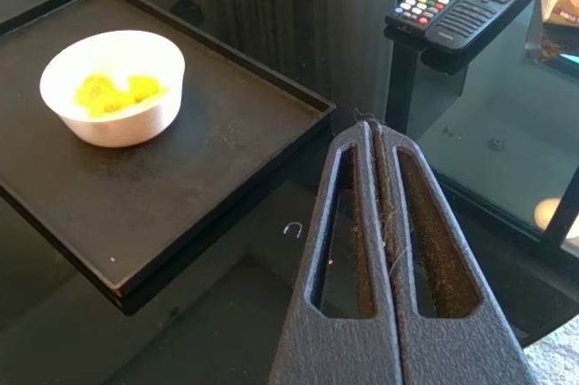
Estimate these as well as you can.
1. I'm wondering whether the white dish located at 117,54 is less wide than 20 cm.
yes
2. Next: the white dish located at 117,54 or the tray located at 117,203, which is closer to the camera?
tray
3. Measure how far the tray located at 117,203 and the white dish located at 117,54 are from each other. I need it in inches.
6.2
